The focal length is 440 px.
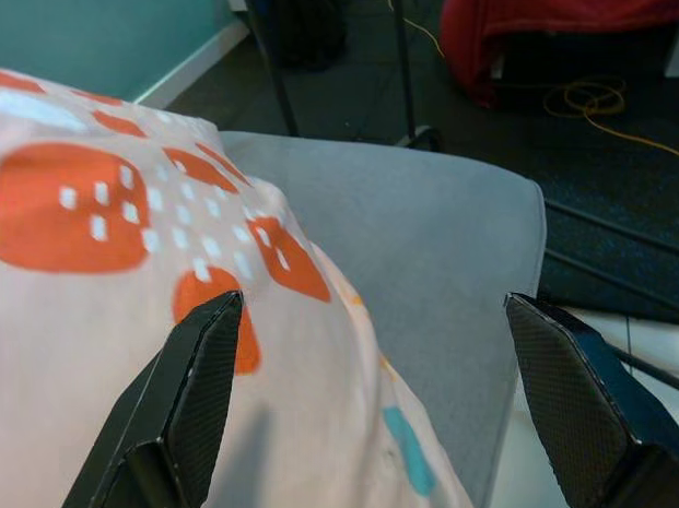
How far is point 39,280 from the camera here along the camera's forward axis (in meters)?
0.141

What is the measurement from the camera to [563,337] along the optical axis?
0.295ft

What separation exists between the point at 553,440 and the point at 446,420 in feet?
0.911

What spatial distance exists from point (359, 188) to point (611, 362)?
51.5cm

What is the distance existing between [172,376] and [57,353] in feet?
0.237

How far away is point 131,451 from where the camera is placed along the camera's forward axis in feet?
0.218

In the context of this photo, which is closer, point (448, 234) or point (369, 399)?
point (369, 399)

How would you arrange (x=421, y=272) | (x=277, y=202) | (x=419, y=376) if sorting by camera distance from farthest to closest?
(x=421, y=272), (x=419, y=376), (x=277, y=202)

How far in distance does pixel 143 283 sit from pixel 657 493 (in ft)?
0.507

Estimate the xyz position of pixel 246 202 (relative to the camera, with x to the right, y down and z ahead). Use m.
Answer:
(-0.054, -0.031, 0.262)

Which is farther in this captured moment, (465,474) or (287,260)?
(465,474)

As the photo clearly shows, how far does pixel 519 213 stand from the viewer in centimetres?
53.6

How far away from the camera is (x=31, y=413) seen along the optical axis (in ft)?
0.386

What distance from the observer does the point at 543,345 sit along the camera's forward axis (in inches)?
3.83

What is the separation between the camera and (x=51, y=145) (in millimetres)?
188

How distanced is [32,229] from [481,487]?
0.325 m

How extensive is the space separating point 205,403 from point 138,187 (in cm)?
14.9

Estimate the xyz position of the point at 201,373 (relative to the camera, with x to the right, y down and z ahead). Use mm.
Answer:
(-26, 22, 83)

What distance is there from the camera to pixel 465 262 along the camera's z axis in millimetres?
468

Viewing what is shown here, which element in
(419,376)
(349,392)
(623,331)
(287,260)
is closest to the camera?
(349,392)

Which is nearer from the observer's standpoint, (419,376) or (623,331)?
(419,376)

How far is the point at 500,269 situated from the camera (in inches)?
18.13

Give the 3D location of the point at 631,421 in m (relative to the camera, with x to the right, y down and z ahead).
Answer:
(0.046, 0.026, 0.070)
